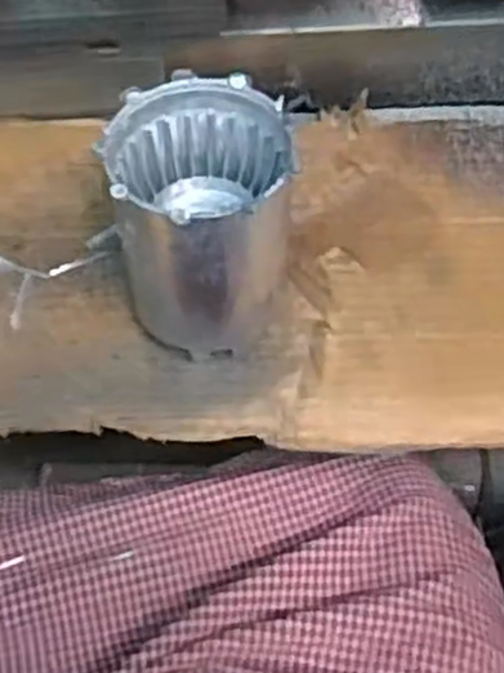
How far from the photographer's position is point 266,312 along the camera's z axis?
0.494 metres

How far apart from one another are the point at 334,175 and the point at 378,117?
2.07 inches

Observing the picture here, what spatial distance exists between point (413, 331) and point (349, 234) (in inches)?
2.80

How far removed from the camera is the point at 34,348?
51.1 centimetres

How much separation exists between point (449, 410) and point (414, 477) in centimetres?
21.4

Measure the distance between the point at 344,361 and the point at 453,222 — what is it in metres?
0.115

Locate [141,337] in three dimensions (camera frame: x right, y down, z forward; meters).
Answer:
(-0.064, 0.000, 0.512)

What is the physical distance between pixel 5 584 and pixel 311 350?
0.309 meters

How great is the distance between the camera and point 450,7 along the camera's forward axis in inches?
21.61

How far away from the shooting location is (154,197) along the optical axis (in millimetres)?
478

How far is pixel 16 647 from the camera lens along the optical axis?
2.025 feet

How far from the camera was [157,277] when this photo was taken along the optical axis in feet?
1.524

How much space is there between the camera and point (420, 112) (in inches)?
23.08

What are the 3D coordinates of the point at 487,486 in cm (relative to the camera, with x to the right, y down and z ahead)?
(32.0, 20.3, 123.6)

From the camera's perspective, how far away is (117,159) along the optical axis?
449mm

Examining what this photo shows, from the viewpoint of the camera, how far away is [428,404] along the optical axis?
0.501 meters

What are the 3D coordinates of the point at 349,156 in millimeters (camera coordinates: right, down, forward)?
(61, -113, 560)
